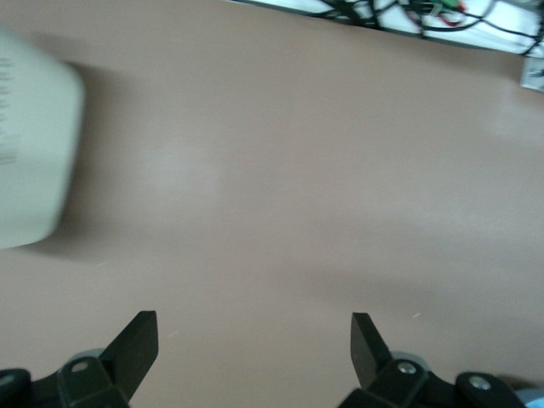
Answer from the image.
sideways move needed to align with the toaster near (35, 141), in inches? Should be 10 inches to the left.
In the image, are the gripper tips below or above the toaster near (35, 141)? The gripper tips appear below the toaster near (35, 141) in the image.
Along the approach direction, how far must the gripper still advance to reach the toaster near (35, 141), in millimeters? Looks like 219 millimeters.
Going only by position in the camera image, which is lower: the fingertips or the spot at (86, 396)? The spot at (86, 396) is lower in the camera image.
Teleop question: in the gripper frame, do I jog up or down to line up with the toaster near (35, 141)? You'd move up.
